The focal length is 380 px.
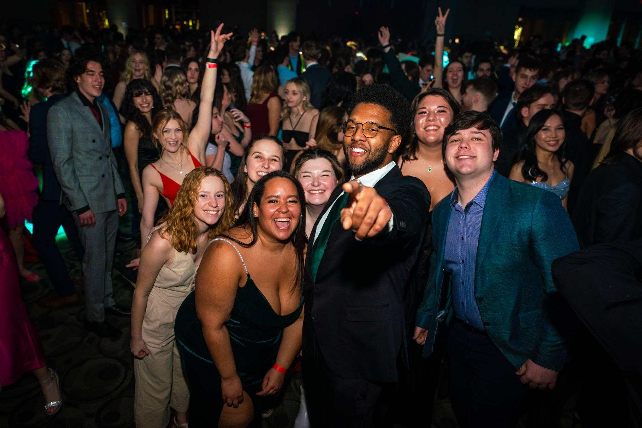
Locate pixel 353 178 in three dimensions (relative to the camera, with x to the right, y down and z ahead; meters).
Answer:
(0.16, -0.17, 1.87)

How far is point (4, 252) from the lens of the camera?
205 cm

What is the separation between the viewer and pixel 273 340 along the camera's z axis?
6.40 feet

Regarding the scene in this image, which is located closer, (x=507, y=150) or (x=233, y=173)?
(x=507, y=150)

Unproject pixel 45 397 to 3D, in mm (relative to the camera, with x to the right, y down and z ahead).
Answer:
(-1707, 1137, 2350)

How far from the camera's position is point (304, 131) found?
13.7 ft

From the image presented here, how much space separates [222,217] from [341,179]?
0.77m

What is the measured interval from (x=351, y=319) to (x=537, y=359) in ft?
2.88

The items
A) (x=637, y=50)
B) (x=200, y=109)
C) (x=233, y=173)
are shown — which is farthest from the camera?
(x=637, y=50)

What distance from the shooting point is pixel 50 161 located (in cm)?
300

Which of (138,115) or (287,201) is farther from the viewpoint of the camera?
(138,115)

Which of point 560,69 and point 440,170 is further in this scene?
point 560,69

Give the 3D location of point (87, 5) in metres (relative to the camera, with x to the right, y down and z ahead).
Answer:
(-12.96, -11.55, 21.03)

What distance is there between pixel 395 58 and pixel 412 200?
3.15 m

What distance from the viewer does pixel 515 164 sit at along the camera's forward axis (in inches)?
113

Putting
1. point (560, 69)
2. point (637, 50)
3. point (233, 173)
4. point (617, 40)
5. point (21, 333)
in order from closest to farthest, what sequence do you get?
point (21, 333), point (233, 173), point (560, 69), point (637, 50), point (617, 40)

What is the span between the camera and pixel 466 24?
22906 millimetres

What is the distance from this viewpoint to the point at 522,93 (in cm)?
349

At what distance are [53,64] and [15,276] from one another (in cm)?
241

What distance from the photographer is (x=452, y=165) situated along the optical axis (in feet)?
6.17

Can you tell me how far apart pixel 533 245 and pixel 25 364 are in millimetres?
2778

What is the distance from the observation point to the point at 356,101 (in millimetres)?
1798

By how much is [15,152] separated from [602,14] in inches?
1003
